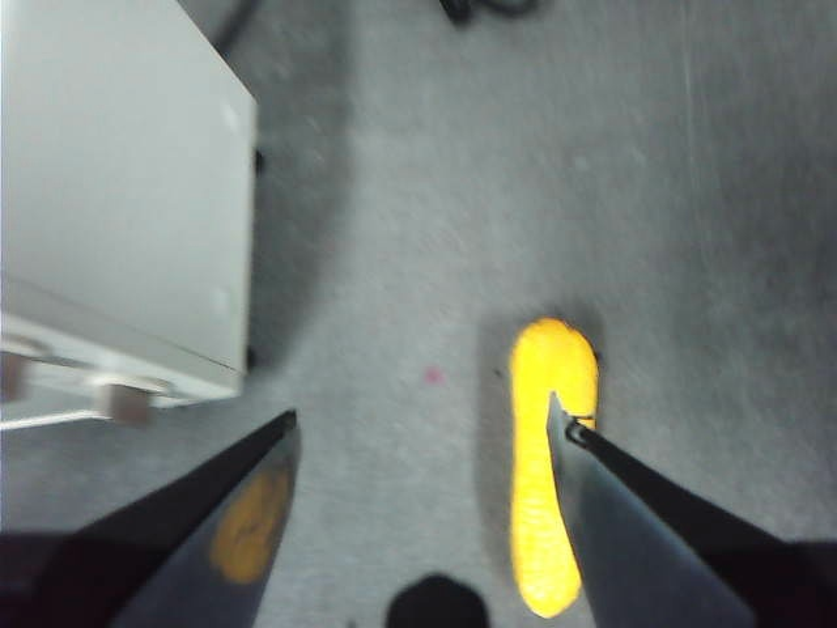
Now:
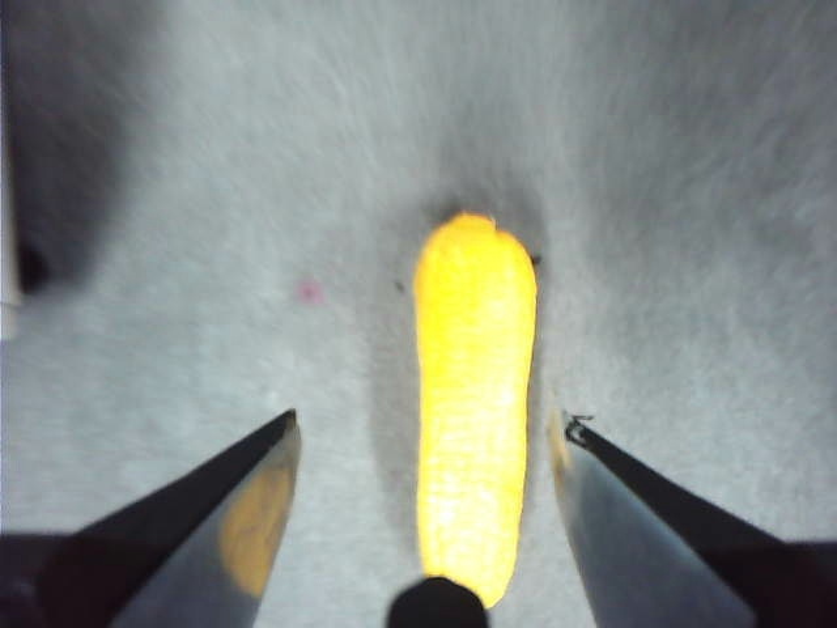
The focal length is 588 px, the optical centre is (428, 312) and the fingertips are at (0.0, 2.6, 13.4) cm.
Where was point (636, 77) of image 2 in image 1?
[663, 237]
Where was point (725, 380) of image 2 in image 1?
[742, 444]
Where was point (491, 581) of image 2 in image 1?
[560, 591]
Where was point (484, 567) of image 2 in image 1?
[556, 579]
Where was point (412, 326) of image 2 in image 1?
[507, 398]
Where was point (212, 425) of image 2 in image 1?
[357, 470]
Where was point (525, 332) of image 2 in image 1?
[587, 394]
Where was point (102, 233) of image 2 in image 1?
[295, 335]
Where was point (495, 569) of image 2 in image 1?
[563, 582]
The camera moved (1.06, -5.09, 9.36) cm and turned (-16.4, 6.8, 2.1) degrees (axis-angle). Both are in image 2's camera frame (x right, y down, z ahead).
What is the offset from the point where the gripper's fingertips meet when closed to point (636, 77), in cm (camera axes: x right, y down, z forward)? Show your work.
Same point in image 1: (663, 237)
Lens distortion: small
Corrected for the turn = (663, 237) rotated by (16.4, -6.8, -2.1) degrees = (595, 53)
Parallax in x = 595 - 636 = -41 px
Pixels from centre = 595 - 428 = 167 px
Depth = (focal length * move right - pixels from centre * move ahead) / parallax = (588 * 1.06 - 167 * 9.36) / (-41) = (623.28 - 1563.12) / (-41) = -939.84 / (-41) = 22.9 cm
Right of the camera = (x - centre x) * depth / focal length = (636 - 428) * 22.9 / 588 = 8.1 cm
Down from the camera = (y - centre y) * depth / focal length = (77 - 312) * 22.9 / 588 = -9.2 cm
From the fingertips = (right, down, depth) - fingertips = (8.1, -9.2, 22.9) - (0.0, 2.6, 13.4) = (8.1, -11.8, 9.5) cm
Would the fingertips close on that exact spot? no
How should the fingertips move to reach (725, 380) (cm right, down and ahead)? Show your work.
Same point in image 1: (742, 444)
Lens distortion: small
Corrected for the turn = (742, 444) rotated by (16.4, -6.8, -2.1) degrees = (653, 261)
Parallax in y = 261 - 380 = -119 px
Pixels from centre = 261 - 312 = -51 px
Depth = (focal length * move down - pixels from centre * move ahead) / parallax = (588 * (-5.09) - (-51) * 9.36) / (-119) = (-2992.92 - (-477.36)) / (-119) = -2515.56 / (-119) = 21.1 cm
Right of the camera: about 10.5 cm
Down from the camera: about 2.4 cm
From the fingertips = (right, down, depth) - fingertips = (10.5, 2.4, 21.1) - (0.0, 2.6, 13.4) = (10.5, -0.2, 7.7) cm
Would the fingertips close on that exact spot? no
